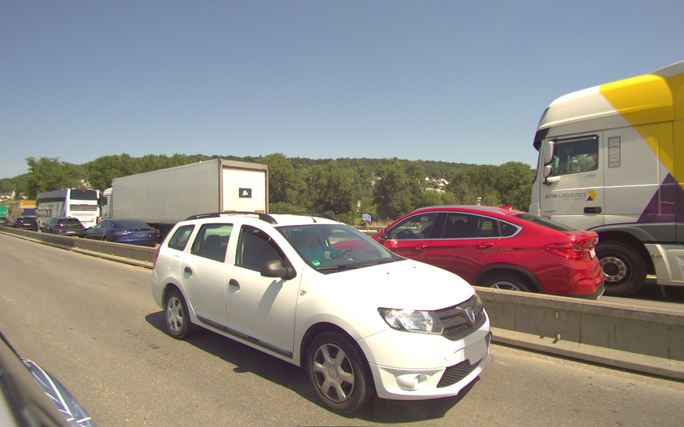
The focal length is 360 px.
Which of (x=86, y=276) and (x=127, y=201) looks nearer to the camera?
(x=86, y=276)

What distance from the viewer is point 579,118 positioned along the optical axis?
6.64 m

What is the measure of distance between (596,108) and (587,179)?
127cm

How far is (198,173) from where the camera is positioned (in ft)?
53.5

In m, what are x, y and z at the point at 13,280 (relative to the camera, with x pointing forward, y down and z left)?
(8.75, 1.62, 7.96)

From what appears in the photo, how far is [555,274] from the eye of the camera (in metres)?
4.33

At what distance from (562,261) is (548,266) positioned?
17 centimetres

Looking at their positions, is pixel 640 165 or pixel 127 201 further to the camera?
pixel 127 201

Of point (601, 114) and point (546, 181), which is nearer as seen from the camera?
point (601, 114)

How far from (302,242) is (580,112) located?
5.76 m

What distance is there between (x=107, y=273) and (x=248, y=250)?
21.8ft

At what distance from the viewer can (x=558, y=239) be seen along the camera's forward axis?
4.38 metres

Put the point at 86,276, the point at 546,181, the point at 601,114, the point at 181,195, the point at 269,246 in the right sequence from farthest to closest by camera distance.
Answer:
the point at 181,195
the point at 86,276
the point at 546,181
the point at 601,114
the point at 269,246

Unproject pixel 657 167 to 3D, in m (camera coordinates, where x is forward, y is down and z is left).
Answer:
(5.95, -0.72, -5.36)

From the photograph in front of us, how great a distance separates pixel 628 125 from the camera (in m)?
6.21

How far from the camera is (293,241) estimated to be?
5115 mm

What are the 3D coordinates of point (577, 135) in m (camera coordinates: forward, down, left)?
(6.71, -1.42, -4.54)

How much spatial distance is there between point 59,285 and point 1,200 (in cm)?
9228

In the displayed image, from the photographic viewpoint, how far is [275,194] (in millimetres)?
16760

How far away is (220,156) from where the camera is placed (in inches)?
596

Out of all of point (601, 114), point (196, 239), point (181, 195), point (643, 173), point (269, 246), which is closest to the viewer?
point (196, 239)

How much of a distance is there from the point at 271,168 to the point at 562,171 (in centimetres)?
1270

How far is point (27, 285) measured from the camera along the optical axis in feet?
26.5
